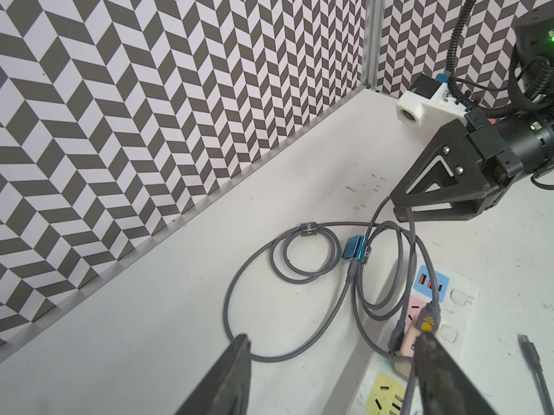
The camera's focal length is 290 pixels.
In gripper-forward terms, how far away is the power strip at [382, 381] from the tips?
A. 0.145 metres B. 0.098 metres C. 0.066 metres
B

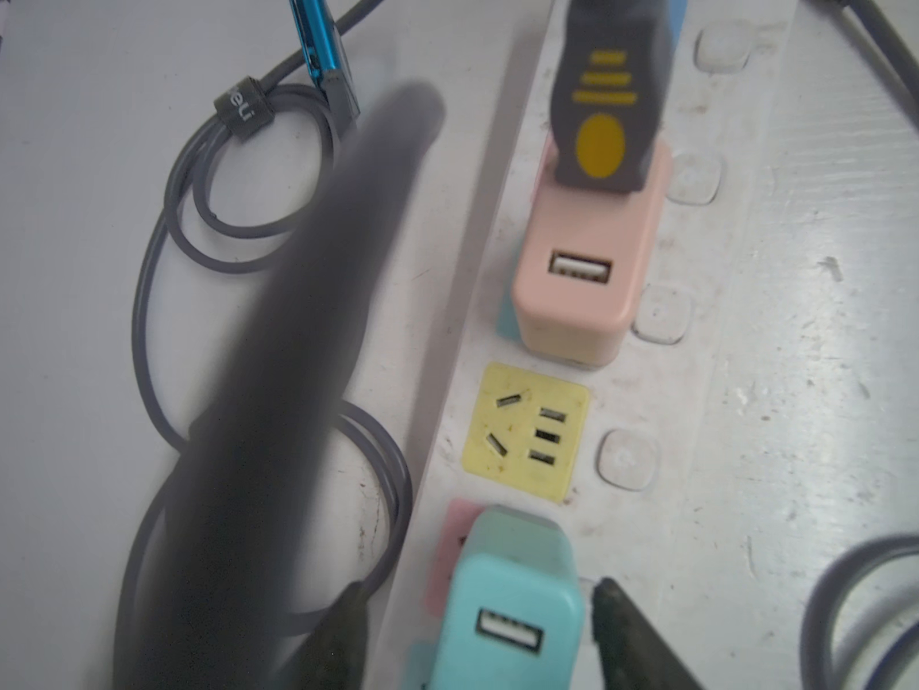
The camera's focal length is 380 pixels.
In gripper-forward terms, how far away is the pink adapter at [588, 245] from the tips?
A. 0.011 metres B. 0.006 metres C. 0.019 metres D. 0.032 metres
D

